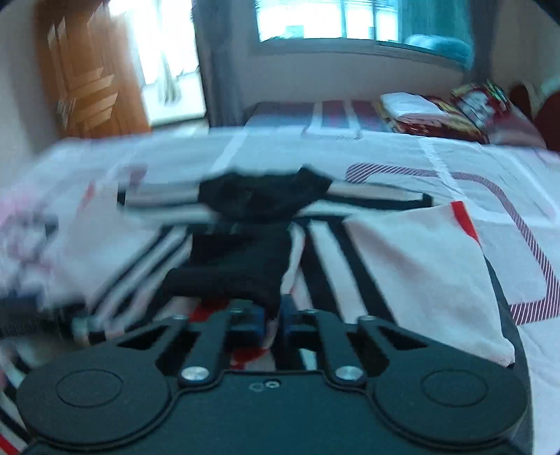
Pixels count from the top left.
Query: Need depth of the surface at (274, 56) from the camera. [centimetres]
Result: Around 146.1 cm
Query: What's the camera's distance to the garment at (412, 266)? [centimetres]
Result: Around 20.1 cm
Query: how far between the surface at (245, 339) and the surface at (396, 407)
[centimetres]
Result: Around 6.3 cm
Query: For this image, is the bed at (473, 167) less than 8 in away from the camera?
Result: No
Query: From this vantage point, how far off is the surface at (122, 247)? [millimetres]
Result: Around 245 mm
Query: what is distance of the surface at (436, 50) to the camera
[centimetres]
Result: Around 133.5 cm
